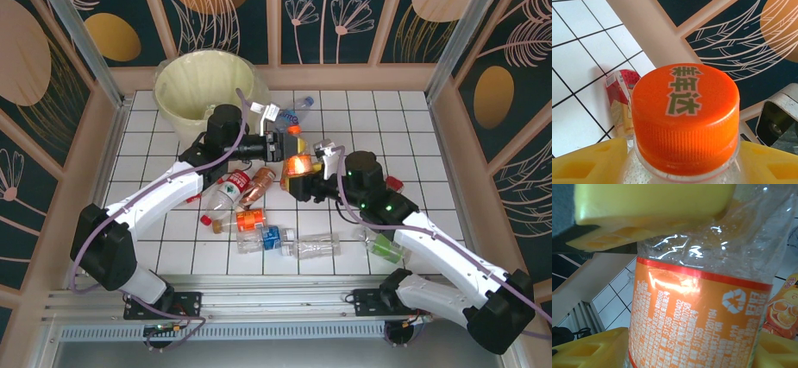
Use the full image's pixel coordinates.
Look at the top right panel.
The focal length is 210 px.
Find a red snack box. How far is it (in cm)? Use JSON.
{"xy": [621, 98], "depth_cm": 41.6}
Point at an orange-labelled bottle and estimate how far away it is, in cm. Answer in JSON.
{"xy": [683, 173], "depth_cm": 6.5}
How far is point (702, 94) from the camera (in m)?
0.070
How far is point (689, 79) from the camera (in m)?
0.078
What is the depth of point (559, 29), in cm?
44.4
